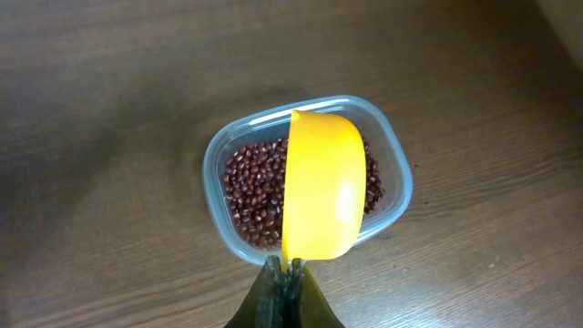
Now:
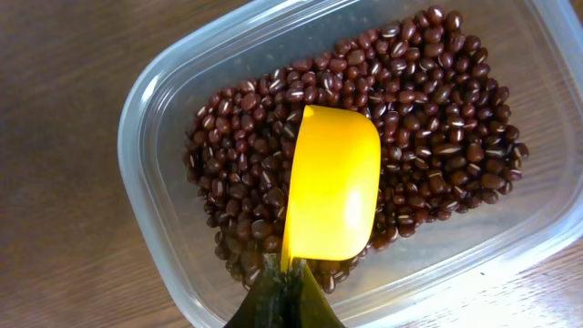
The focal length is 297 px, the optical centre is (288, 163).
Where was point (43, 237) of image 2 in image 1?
[101, 226]
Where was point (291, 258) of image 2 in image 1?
on the gripper
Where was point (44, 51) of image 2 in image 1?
[127, 113]
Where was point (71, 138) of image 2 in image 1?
[134, 165]
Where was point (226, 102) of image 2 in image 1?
[249, 151]
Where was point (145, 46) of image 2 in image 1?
[191, 118]
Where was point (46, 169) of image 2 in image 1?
[113, 182]
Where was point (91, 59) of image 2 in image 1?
[156, 121]
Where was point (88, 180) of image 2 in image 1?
[141, 192]
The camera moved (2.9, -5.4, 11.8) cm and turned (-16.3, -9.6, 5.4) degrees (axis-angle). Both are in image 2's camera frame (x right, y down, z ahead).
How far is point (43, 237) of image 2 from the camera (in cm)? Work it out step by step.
Same point in image 1: (101, 226)
Lens distortion: small
Corrected for the turn = (101, 226) rotated by (16.3, 9.6, -5.4) degrees = (170, 152)
Shift in x = 170 - 43 = 127 px
Pixels from centre = 170 - 288 = -118 px
Depth = (focal length * move right - pixels from centre * move ahead) / shift = (297 * 2.9 - (-118) * 11.8) / 127 = (861.3 - (-1392.4)) / 127 = 2253.7 / 127 = 17.7 cm
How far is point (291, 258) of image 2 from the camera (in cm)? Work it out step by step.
Same point in image 1: it moves with the camera, so can't triangulate
Estimated depth ~ 9.1 cm
